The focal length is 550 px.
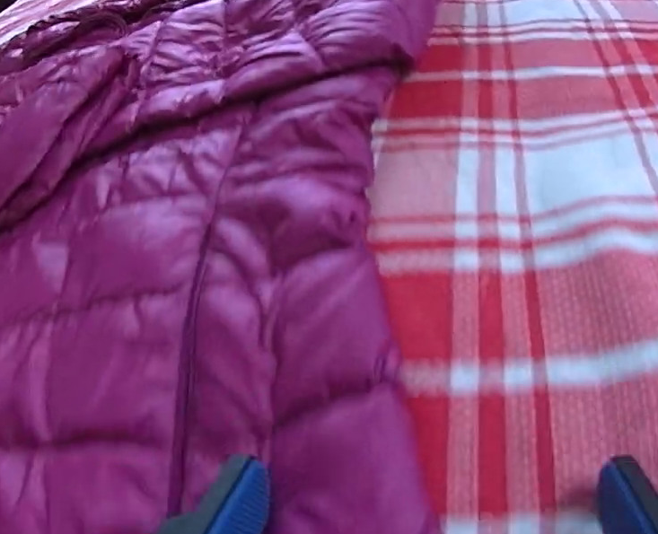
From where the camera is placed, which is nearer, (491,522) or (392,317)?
(491,522)

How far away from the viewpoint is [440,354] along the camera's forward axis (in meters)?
0.136

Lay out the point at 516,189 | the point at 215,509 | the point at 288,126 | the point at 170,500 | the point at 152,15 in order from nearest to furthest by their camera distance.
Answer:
the point at 215,509 → the point at 170,500 → the point at 516,189 → the point at 288,126 → the point at 152,15

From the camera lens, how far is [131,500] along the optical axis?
0.121 m

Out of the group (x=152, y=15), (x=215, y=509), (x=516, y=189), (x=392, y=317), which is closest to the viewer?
(x=215, y=509)

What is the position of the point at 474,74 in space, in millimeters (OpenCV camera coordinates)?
(63, -90, 235)

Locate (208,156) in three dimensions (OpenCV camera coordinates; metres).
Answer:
(-0.048, -0.044, 0.212)

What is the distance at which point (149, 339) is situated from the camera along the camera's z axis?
0.154 m

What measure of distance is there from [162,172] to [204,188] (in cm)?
2.9

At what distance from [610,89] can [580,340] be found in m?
0.139

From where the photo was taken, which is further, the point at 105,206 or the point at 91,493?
the point at 105,206

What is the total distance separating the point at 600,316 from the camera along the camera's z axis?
131 millimetres

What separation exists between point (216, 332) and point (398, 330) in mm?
50

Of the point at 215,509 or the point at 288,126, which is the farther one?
the point at 288,126

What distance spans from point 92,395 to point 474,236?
0.401ft

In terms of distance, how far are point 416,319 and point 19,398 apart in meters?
0.127

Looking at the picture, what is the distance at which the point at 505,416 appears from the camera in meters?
0.119

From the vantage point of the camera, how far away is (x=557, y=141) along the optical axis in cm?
18.7

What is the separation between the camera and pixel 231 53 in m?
0.263

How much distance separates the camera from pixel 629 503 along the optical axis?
82 mm

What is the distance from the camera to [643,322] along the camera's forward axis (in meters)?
0.125

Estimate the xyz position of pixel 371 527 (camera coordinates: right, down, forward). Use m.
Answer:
(0.007, 0.054, 0.105)

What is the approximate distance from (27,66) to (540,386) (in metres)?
0.446
